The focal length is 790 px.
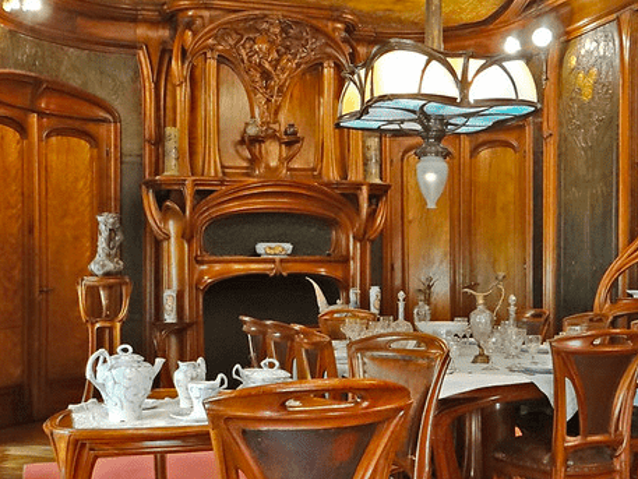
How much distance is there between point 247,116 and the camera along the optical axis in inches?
280

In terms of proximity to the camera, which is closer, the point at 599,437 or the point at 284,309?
the point at 599,437

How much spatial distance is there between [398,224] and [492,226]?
89 centimetres

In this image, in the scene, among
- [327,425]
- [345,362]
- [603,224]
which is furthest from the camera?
[603,224]

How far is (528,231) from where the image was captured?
23.1ft

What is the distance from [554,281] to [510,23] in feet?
8.09

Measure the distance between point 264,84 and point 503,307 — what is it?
3121mm

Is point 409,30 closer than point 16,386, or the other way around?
point 16,386

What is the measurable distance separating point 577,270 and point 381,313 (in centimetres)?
197

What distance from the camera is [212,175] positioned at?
683cm

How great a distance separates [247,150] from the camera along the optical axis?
7114 millimetres

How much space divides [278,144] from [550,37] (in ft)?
8.21

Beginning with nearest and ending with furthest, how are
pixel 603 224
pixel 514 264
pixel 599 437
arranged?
pixel 599 437, pixel 603 224, pixel 514 264

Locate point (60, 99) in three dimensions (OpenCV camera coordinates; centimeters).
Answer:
(-213, -115, 660)

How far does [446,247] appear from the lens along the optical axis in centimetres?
754

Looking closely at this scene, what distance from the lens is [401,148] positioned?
752 centimetres

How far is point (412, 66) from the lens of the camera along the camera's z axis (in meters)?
3.05

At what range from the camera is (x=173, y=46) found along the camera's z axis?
22.5 ft

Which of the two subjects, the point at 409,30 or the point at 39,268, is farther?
the point at 409,30

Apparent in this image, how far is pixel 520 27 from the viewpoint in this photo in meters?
7.19

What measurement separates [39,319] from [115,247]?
33.1 inches

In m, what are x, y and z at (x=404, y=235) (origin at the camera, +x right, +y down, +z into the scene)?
(0.82, -0.04, 7.53)

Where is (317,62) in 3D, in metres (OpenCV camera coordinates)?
(-0.01, -1.62, 7.19)
